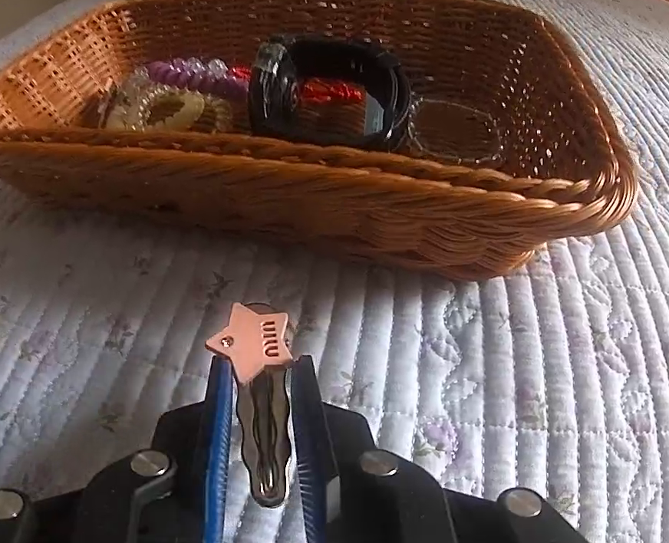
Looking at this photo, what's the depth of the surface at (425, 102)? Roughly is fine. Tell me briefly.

Around 243 mm.

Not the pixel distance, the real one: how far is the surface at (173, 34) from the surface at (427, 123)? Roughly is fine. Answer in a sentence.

They're about 178 mm apart.

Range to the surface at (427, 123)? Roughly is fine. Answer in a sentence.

The camera is 225 mm from the surface at (427, 123).

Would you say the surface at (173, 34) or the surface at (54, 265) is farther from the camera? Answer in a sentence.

It would be the surface at (173, 34).

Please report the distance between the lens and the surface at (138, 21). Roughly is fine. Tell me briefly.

267 mm or so.

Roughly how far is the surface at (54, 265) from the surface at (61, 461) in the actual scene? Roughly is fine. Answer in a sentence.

It's about 92 mm.

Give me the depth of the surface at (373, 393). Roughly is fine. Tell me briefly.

144 mm, roughly.

